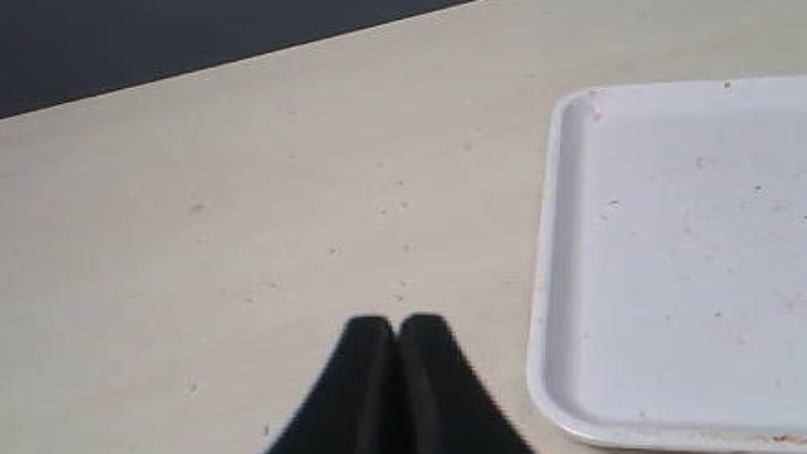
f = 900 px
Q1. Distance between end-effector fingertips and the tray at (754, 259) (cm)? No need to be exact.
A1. about 33 centimetres

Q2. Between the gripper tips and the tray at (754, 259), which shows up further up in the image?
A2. the tray at (754, 259)

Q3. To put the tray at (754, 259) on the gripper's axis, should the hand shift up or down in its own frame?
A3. down

